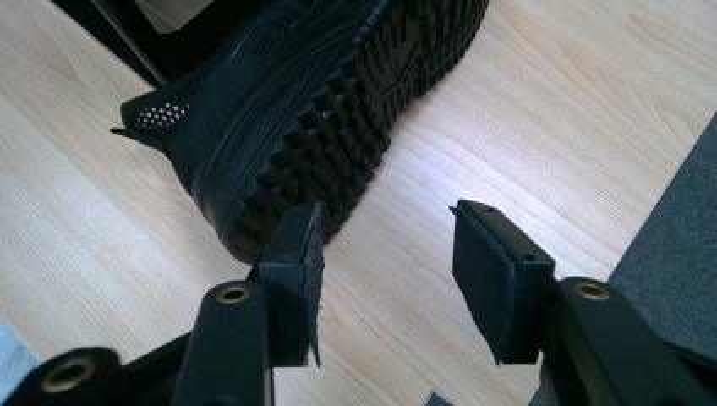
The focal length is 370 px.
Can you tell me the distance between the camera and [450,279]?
0.671 ft

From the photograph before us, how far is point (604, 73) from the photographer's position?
243 millimetres

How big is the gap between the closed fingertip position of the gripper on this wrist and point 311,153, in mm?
55

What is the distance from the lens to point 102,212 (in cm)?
21.5

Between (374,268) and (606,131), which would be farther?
(606,131)

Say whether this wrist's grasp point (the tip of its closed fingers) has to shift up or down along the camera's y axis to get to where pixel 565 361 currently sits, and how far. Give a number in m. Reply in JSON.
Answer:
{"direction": "down", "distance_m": 0.020}

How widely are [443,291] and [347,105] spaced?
0.114 metres

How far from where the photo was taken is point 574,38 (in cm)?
25.1

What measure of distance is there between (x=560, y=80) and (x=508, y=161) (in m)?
0.071

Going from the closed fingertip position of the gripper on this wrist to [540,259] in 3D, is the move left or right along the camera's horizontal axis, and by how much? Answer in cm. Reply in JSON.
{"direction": "right", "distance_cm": 2.7}

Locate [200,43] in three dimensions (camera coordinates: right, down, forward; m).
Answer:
(-0.101, -0.104, 0.235)

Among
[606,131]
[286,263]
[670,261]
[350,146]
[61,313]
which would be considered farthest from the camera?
[670,261]

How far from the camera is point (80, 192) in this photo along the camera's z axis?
219mm

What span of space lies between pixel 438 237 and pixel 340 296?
65 millimetres

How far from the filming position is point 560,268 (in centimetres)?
20.6

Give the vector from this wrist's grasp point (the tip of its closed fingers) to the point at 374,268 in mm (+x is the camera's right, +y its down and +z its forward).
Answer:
(1, 28, 94)

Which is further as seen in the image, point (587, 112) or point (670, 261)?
point (670, 261)

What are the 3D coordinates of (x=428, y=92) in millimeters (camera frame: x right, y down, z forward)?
(47, -73, 238)

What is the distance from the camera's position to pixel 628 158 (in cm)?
22.5

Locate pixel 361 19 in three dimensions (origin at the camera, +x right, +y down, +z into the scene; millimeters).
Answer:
(2, -77, 152)

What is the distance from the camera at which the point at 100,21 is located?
9.80 inches

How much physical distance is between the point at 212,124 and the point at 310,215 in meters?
0.086

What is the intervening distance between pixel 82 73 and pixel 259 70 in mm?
170

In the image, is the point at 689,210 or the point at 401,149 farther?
the point at 689,210

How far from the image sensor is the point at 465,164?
0.735 ft

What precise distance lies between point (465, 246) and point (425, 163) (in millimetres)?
133

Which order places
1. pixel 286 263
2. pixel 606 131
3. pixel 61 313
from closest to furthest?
pixel 286 263, pixel 61 313, pixel 606 131
